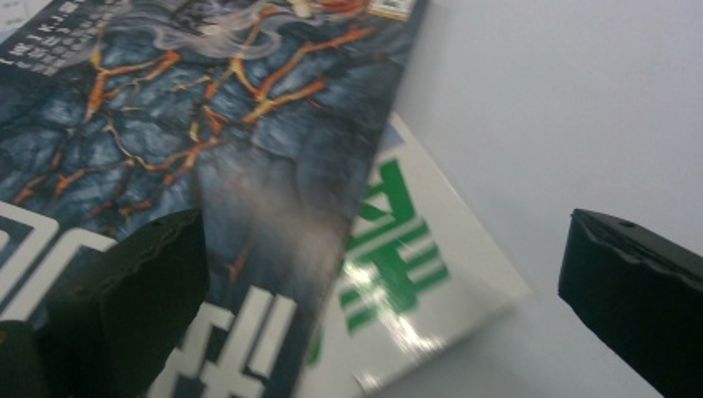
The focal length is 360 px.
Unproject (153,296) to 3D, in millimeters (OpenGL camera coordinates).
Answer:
(-36, -18, -66)

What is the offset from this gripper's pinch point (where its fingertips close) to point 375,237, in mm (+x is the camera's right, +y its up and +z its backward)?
(0, -8, -16)

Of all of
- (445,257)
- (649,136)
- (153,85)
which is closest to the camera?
(445,257)

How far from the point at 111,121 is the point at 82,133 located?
11 millimetres

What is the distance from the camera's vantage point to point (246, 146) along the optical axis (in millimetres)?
137

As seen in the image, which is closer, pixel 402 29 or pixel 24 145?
pixel 24 145

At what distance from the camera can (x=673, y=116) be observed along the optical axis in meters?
0.180

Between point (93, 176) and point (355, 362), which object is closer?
point (355, 362)

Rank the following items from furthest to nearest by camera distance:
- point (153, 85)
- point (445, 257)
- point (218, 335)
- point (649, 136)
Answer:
point (649, 136) > point (153, 85) > point (445, 257) > point (218, 335)

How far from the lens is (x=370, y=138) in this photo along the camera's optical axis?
0.140 metres

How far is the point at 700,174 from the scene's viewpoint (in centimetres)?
16.3

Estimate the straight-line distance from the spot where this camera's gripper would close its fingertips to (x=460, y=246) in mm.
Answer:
35

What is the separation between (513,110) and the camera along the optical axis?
0.595 feet

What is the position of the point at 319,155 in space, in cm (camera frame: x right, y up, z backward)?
(-1.2, 1.6, -13.6)

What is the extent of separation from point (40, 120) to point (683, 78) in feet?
1.015

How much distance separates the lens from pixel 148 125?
0.143 meters

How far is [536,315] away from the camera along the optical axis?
0.436 feet

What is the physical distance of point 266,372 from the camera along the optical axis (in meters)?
0.100

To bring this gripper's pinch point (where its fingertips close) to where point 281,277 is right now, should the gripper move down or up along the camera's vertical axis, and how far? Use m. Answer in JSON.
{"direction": "down", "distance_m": 0.018}

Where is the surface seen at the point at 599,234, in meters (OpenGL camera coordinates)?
(0.052, -0.008, -0.075)

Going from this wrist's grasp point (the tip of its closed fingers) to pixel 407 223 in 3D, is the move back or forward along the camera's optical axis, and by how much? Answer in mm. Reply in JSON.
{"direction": "forward", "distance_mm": 19}

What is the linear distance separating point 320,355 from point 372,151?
7.3 cm

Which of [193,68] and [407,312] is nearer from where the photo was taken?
[407,312]

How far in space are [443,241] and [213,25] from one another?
5.77 inches

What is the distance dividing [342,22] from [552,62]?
119mm

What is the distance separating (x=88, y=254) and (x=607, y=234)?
0.145 m

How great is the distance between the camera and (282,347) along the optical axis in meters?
0.103
